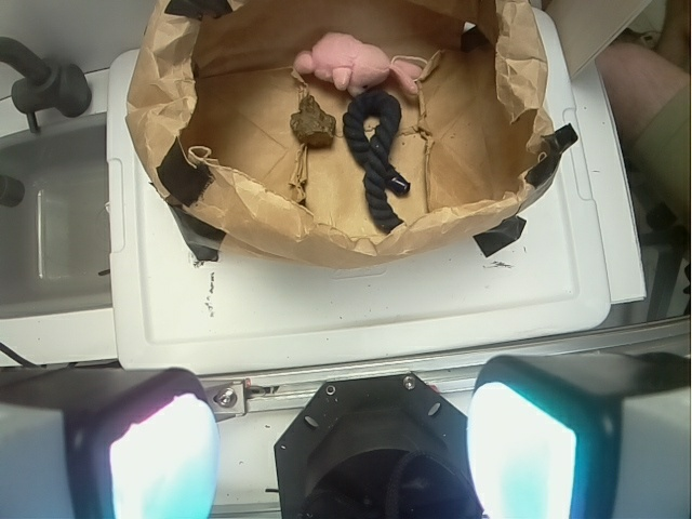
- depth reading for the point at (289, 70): 29.6 centimeters
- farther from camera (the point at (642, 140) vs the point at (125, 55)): the point at (642, 140)
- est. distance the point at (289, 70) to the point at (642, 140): 51.7 centimeters
